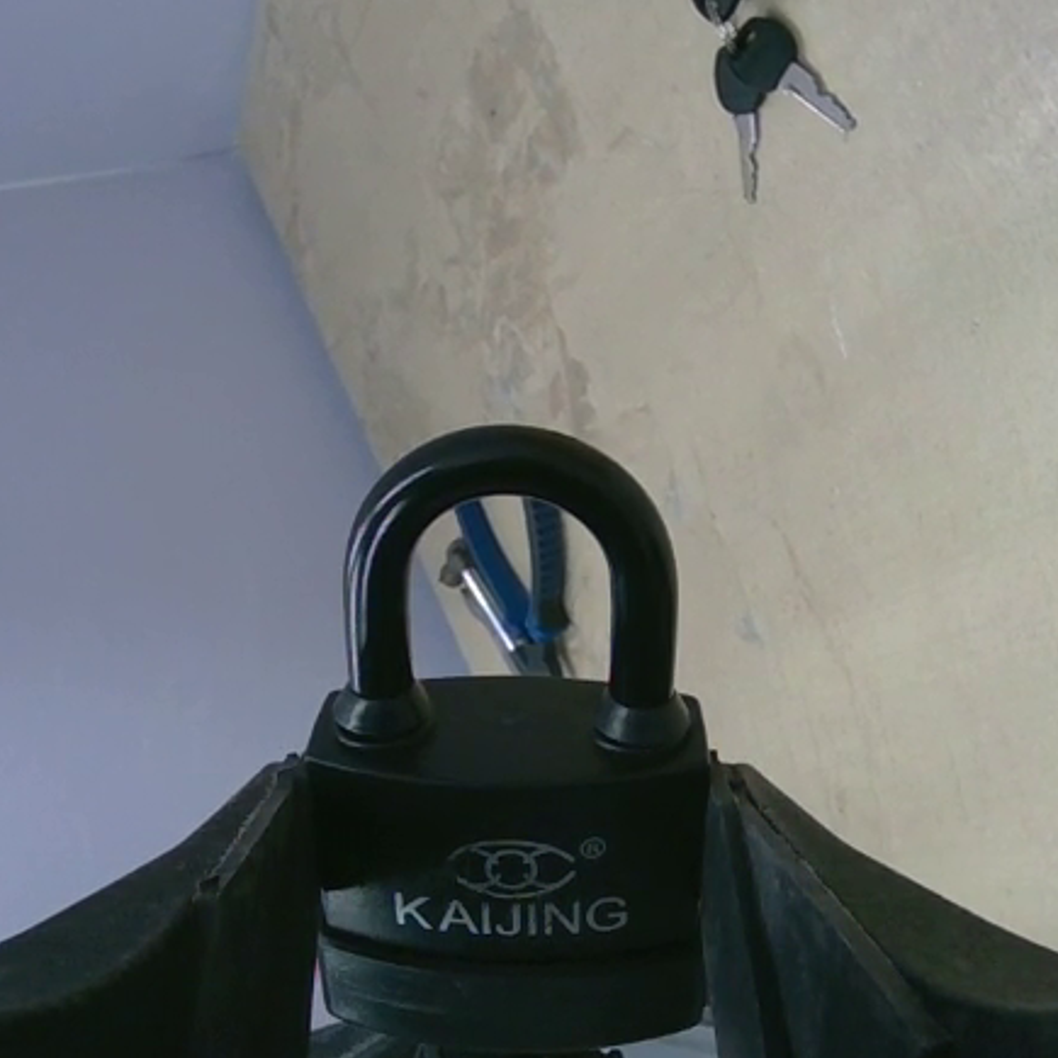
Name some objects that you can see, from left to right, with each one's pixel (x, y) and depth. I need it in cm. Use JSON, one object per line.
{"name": "blue-handled pliers", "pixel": [531, 623], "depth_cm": 63.2}
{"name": "key", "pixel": [735, 96], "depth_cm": 37.5}
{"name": "key", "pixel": [767, 52], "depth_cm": 35.7}

